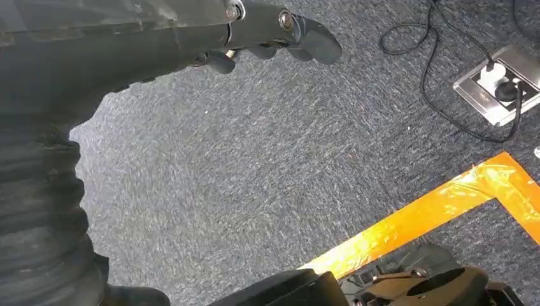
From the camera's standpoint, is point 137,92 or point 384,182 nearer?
point 384,182

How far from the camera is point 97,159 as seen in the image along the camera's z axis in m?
1.099

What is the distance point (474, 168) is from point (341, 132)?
25.4 centimetres

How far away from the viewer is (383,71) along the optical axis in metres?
0.585

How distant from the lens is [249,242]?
67.3 cm

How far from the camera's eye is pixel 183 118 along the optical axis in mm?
879

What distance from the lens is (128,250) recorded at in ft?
2.929

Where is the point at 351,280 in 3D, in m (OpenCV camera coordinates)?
(0.152, 0.247, 0.534)

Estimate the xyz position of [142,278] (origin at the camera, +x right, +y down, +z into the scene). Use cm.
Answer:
(-40.9, 38.2, 83.5)

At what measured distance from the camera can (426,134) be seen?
52.3 cm

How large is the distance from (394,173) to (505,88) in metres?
0.234

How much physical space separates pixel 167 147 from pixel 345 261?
25.45 inches

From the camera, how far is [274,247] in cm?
63.7

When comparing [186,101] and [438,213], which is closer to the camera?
[438,213]

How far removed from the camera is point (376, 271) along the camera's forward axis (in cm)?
51.5

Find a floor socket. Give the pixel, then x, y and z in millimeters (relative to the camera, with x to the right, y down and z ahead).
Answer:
[503, 83], at (399, -123, 470)

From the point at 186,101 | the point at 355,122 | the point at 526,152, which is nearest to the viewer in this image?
the point at 526,152

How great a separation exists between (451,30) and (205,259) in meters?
0.778
